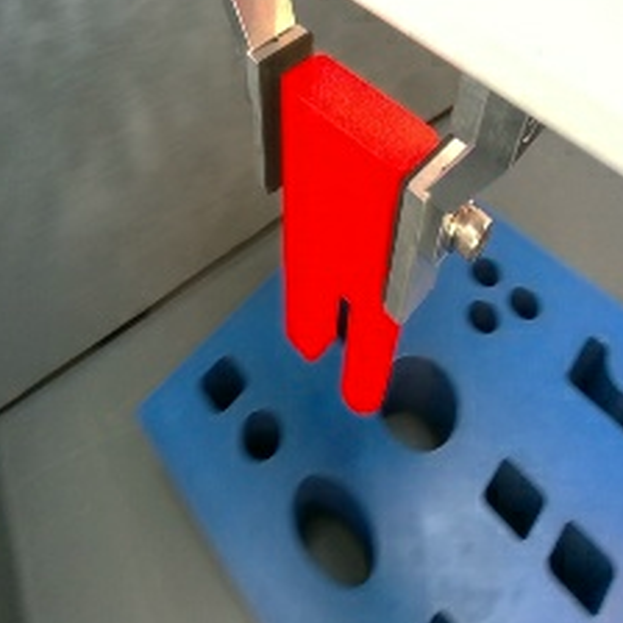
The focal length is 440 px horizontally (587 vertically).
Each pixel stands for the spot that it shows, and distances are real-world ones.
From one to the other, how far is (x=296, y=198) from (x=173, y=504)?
0.589 ft

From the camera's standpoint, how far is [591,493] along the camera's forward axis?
0.662 feet

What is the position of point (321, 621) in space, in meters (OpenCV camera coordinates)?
(0.004, 0.099, 0.184)

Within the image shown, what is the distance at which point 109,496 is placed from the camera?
0.874 feet

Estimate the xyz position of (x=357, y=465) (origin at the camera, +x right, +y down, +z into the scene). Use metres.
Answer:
(0.023, 0.057, 0.215)

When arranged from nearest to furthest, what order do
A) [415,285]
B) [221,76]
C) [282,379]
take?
[415,285], [282,379], [221,76]

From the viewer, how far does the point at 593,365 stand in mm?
248

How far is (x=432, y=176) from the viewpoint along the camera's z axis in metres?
0.109

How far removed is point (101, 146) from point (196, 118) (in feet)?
0.226

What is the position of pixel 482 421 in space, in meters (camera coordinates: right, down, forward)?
(0.087, 0.042, 0.222)

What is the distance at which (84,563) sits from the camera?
24.9 centimetres

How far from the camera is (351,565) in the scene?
0.240 m

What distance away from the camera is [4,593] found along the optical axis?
234mm

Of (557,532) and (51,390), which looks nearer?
(557,532)

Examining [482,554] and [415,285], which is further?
[482,554]

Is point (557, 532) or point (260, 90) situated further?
point (557, 532)

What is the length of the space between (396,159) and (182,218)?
9.72 inches

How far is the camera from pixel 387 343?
0.163 meters

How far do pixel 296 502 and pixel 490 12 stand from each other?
0.609 ft

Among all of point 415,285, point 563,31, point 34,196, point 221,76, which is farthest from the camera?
point 221,76

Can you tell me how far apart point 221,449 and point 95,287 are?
0.154 meters

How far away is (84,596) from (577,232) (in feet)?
1.283

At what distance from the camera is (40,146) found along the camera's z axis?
292 millimetres
